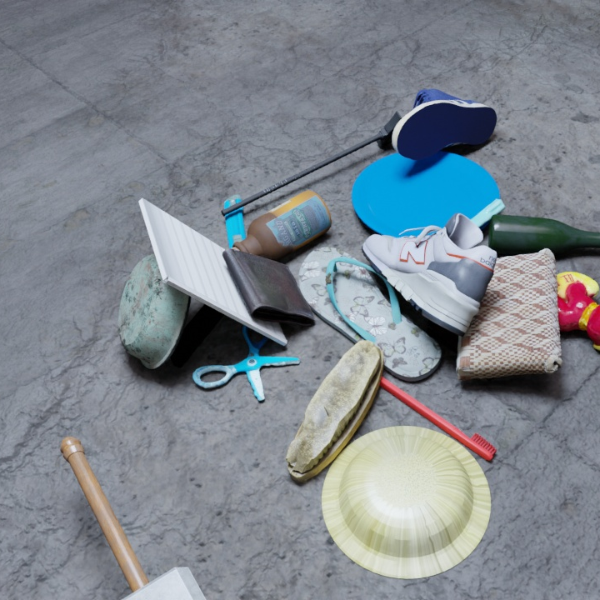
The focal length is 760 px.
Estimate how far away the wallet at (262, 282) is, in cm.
99.0
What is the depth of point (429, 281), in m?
0.940
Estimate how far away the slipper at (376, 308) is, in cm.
100.6
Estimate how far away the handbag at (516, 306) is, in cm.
96.0
